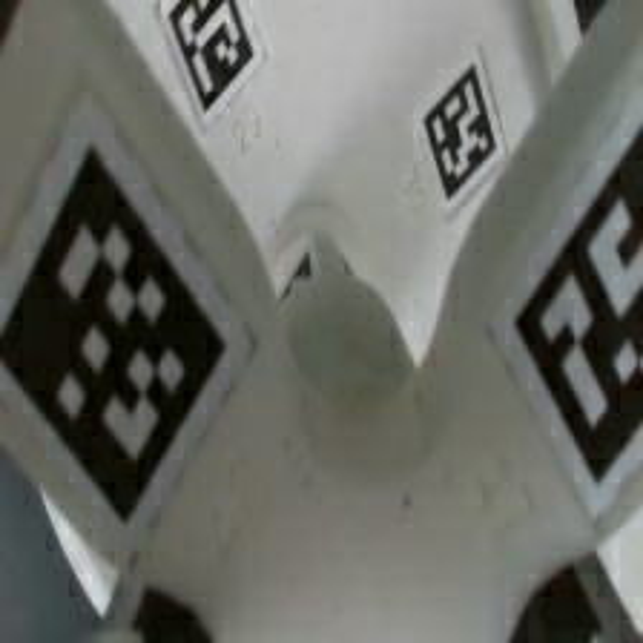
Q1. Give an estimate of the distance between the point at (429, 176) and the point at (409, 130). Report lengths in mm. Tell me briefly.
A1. The segment joining the point at (429, 176) and the point at (409, 130) has a length of 12mm.

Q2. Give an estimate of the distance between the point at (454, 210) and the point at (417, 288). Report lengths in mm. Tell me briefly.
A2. The segment joining the point at (454, 210) and the point at (417, 288) has a length of 21mm.

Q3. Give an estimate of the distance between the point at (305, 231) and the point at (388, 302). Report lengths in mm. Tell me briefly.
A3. The segment joining the point at (305, 231) and the point at (388, 302) has a length of 36mm.

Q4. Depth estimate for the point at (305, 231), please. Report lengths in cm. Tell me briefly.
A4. The distance between the lens and the point at (305, 231) is 16.0cm.

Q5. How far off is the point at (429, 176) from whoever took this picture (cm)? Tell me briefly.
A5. The point at (429, 176) is at a depth of 16.4cm.

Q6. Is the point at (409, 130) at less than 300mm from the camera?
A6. yep

